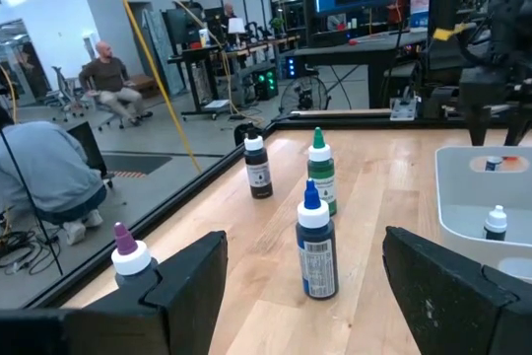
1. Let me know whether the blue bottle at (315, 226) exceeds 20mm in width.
Yes.
